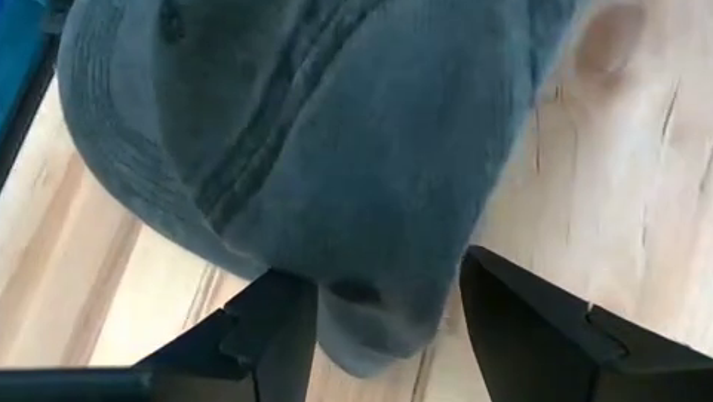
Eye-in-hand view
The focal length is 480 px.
Q: What is the separation between the fingertips and the hat (cm)? Number only.
A: 5.1
